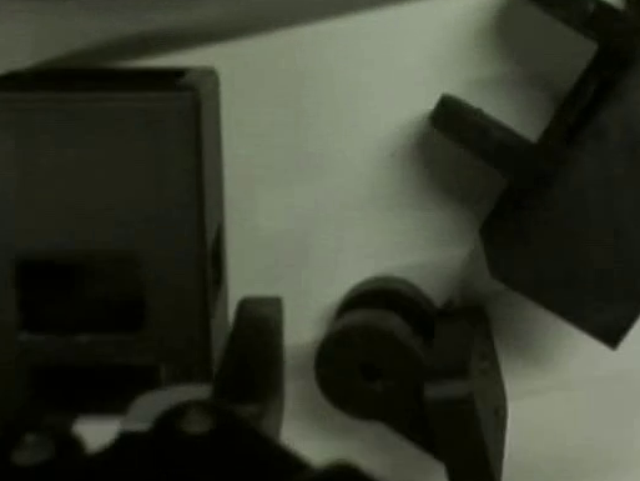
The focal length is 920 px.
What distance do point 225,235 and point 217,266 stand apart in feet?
0.097

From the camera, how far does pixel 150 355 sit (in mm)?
178

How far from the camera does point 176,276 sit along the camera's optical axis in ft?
0.571

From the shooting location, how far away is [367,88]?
0.680ft

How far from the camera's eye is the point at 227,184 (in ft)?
0.701

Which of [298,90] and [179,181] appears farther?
[298,90]

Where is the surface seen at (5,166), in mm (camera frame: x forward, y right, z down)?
(167, -56, -13)

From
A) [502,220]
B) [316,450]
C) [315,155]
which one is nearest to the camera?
[502,220]

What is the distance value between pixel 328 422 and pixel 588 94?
0.105m

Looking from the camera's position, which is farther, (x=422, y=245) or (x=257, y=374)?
(x=422, y=245)

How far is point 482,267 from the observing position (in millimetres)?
221

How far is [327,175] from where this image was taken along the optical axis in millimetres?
214

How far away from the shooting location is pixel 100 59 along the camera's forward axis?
20.3cm

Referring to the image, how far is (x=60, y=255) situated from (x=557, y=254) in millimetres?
97

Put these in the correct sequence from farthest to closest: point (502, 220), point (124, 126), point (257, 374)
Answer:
point (502, 220)
point (124, 126)
point (257, 374)

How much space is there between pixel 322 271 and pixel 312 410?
0.037m

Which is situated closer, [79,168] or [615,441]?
[79,168]

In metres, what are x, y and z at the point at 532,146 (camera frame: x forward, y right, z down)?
(0.189, 0.044, -0.020)

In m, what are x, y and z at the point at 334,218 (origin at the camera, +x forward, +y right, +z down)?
(0.217, 0.004, -0.005)

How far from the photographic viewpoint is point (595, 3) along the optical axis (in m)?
0.185

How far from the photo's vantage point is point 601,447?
23.7 cm
